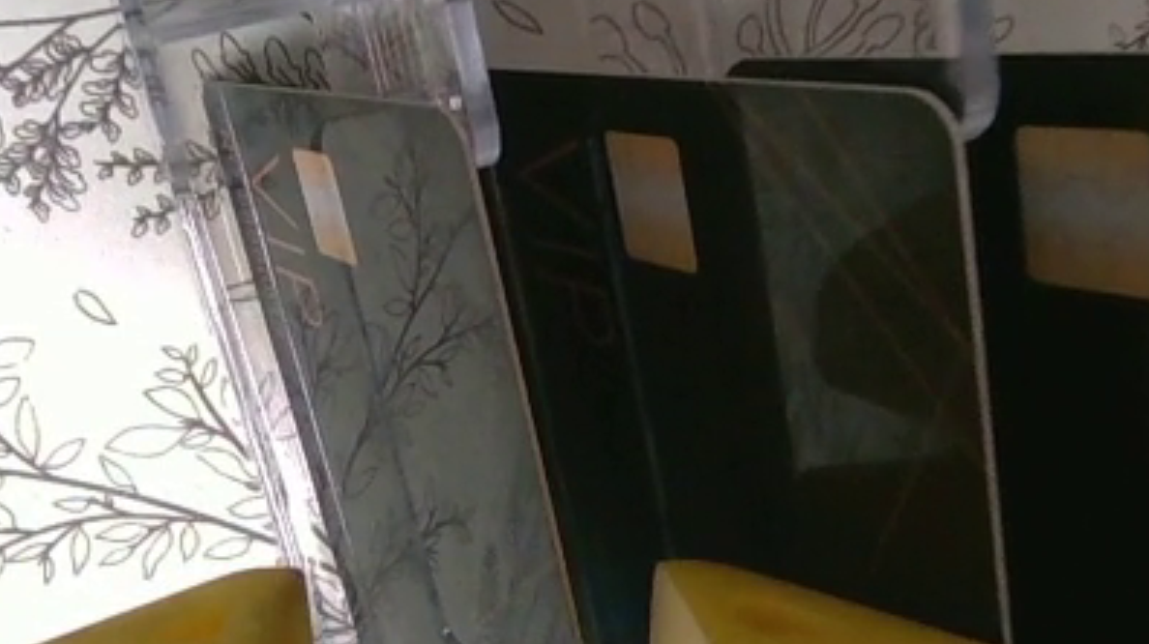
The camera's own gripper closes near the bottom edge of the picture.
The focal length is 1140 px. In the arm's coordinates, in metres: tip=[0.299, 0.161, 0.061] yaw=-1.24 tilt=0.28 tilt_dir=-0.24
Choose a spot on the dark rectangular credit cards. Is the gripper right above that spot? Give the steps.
Dark rectangular credit cards: at (752, 419)
Going straight down, the gripper lands at: (417, 392)
Offset right in the image ≈ 0.021 m
Offset up in the image ≈ 0.017 m (as if seen from straight overhead; perspective puts the point's pixel below the landing spot)
Image right, in the arm's axes = (cos(yaw), sin(yaw)) = (cos(-1.24), sin(-1.24)) = (0.325, -0.946)
Image up, in the arm's axes = (-sin(yaw), cos(yaw)) = (0.946, 0.325)
Move = offset right × image right + offset up × image up = 0.021 × (0.325, -0.946) + 0.017 × (0.946, 0.325) = (0.023, -0.014) m
Target = tip + move = (0.299, 0.161) + (0.023, -0.014) = (0.322, 0.147) m
Length of the move = √(0.023² + (-0.014)²) = 0.027 m
Lined up (within 0.02 m)? 0.027 ≥ 0.02, so no
